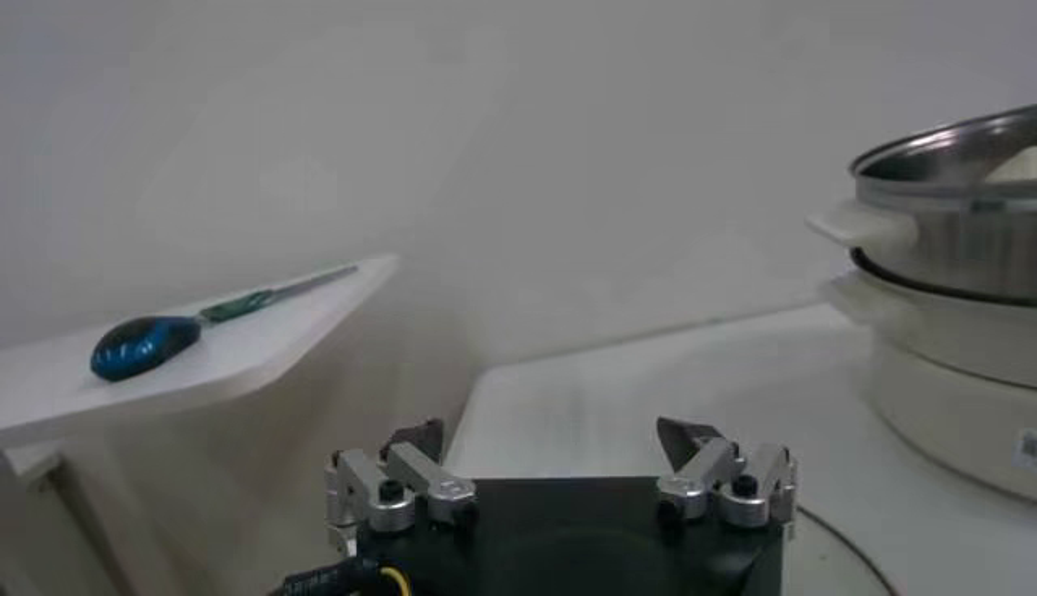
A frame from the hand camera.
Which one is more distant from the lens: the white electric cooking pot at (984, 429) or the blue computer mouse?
Farther: the blue computer mouse
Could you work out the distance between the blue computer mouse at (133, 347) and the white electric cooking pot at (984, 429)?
Best guess: 61.9 centimeters.
